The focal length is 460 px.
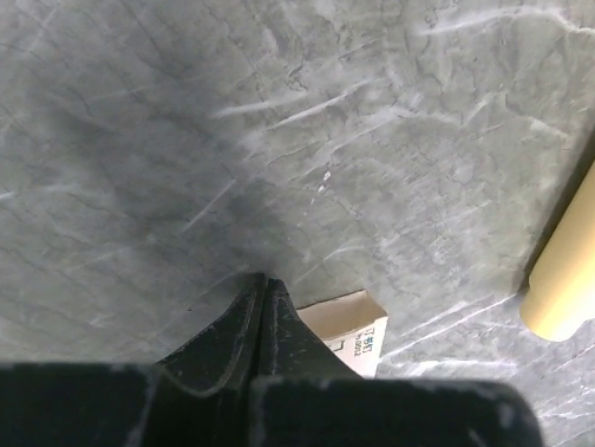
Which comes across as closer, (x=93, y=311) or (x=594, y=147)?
(x=93, y=311)

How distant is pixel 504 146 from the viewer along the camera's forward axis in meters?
0.155

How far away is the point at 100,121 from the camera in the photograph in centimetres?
10.1

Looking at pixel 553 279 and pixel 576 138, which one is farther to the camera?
pixel 553 279

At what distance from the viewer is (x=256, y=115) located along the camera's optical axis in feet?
0.375

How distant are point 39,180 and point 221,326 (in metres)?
0.053

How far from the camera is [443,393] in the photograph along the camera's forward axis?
0.033 metres

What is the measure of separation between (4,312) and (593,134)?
20.0 centimetres

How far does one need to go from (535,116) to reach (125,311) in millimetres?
144

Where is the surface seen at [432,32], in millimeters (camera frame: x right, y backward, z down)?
(34, -119, -49)

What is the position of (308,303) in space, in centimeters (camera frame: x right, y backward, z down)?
(0.4, -16.7, 2.9)

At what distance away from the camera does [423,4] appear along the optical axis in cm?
11.3

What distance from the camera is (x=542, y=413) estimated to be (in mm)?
362

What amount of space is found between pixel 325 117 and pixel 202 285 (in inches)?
2.47

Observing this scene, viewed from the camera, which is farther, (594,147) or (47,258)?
(594,147)

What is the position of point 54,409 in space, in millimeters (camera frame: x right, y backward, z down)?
(-17, -32, 13)

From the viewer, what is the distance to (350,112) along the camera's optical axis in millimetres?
124

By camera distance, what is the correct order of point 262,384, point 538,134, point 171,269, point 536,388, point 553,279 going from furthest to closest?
point 536,388
point 553,279
point 538,134
point 171,269
point 262,384

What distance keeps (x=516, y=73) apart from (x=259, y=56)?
0.080 metres

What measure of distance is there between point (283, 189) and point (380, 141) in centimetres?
3.1

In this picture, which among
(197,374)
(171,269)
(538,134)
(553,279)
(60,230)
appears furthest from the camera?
(553,279)

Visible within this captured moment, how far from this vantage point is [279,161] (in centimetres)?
12.5

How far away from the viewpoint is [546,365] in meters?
0.299
